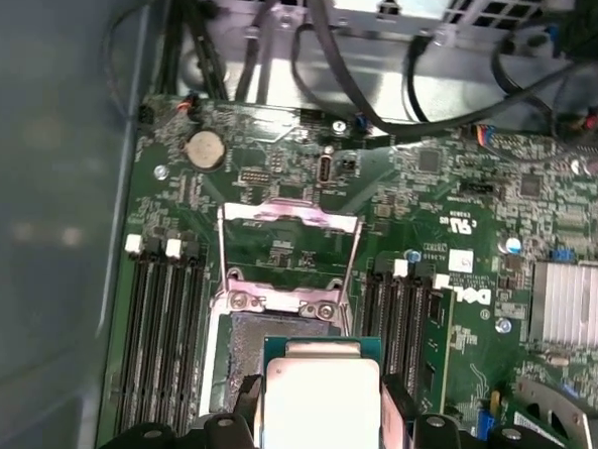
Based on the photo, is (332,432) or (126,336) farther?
(126,336)

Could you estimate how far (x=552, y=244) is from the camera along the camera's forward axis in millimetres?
222

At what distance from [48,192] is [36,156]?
1.6cm

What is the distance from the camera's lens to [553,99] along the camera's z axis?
0.22 meters

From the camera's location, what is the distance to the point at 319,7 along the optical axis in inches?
6.05

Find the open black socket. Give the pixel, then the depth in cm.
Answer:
[242,342], 21.2 cm

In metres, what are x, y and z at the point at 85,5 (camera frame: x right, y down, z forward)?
(-0.090, -0.092, 0.166)

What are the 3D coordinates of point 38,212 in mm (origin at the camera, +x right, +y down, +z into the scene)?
(-99, -5, 151)

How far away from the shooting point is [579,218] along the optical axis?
0.22 m

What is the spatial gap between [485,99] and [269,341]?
7.61 inches

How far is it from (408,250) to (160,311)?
0.457ft

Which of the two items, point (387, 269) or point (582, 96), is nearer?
point (387, 269)

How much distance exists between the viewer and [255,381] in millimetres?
143

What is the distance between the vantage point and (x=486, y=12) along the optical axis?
220 mm

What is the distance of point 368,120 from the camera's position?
202 millimetres

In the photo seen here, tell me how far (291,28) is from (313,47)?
0.02 meters

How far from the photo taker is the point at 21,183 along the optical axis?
0.14m

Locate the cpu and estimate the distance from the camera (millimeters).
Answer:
[321, 402], 148 millimeters

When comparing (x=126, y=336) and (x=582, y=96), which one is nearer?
(x=126, y=336)
